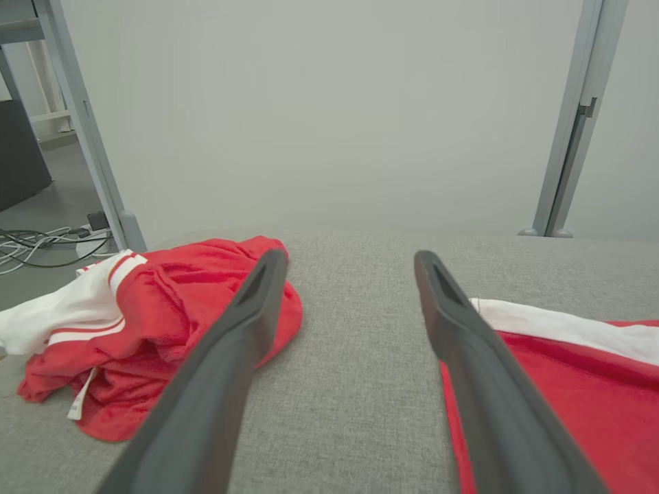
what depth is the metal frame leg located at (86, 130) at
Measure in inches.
The metal frame leg located at (86, 130) appears at a camera distance of 32.4 in.

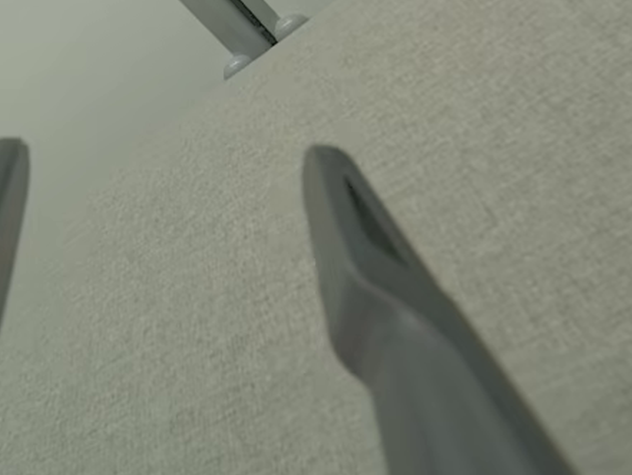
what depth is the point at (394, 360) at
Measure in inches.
The point at (394, 360) appears at a camera distance of 3.2 in.

